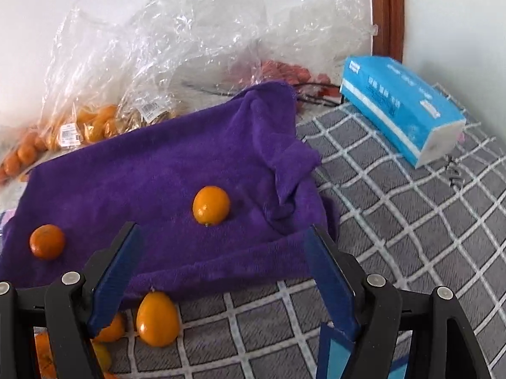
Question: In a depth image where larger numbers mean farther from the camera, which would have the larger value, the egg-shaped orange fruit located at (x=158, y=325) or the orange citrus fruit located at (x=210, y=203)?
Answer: The orange citrus fruit.

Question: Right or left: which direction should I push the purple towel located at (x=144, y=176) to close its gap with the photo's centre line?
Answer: Right.

